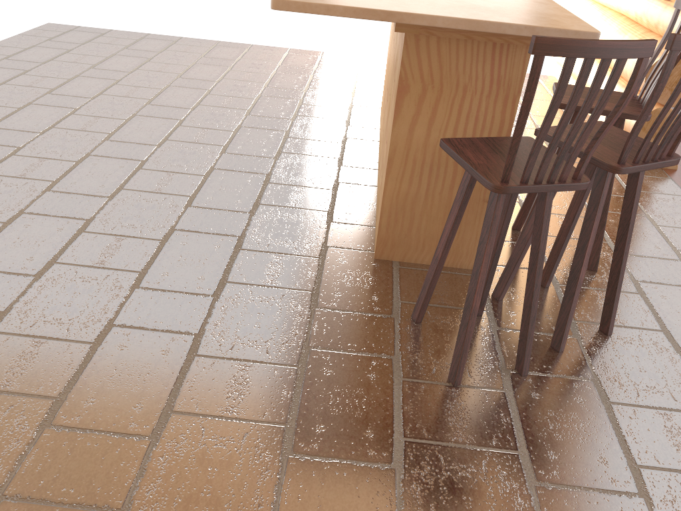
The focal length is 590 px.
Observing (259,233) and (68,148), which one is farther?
(68,148)

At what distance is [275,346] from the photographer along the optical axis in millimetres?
2416

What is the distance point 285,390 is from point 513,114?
1548mm

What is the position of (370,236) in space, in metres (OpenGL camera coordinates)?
(0.16, 0.10, -3.26)

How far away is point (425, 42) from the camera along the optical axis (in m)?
2.49

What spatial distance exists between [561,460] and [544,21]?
159 cm

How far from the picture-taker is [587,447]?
6.90 ft

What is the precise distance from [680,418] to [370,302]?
132 centimetres

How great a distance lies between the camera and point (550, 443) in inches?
82.8

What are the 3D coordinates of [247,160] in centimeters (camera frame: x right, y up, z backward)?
(-63, 65, -400)

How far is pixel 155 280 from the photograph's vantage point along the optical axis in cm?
274

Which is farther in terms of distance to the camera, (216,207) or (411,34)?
(216,207)

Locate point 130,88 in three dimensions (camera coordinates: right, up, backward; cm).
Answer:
(-181, 143, -508)

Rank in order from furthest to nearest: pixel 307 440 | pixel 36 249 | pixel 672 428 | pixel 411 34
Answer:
1. pixel 36 249
2. pixel 411 34
3. pixel 672 428
4. pixel 307 440

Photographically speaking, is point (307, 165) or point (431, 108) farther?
point (307, 165)

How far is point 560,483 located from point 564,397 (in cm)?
43

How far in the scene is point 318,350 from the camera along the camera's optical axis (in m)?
2.42

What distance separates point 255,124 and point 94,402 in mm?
2949

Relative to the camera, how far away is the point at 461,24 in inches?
83.3

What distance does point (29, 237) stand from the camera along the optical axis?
2957 millimetres

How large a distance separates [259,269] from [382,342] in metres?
0.75

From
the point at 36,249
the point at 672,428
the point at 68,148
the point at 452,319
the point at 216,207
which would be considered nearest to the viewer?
the point at 672,428

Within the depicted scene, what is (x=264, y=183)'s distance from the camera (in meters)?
3.71
